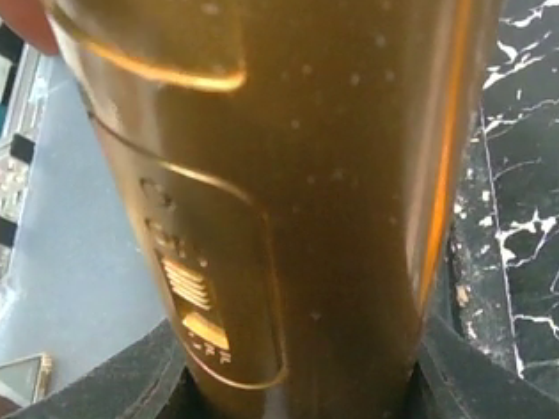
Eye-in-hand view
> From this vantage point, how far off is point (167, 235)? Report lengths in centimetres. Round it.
7
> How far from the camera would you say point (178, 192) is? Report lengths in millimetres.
64
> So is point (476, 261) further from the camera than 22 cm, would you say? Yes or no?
Yes
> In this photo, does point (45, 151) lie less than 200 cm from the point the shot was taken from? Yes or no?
Yes
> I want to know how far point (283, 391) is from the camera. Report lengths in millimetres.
87
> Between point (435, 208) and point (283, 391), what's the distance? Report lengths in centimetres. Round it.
3
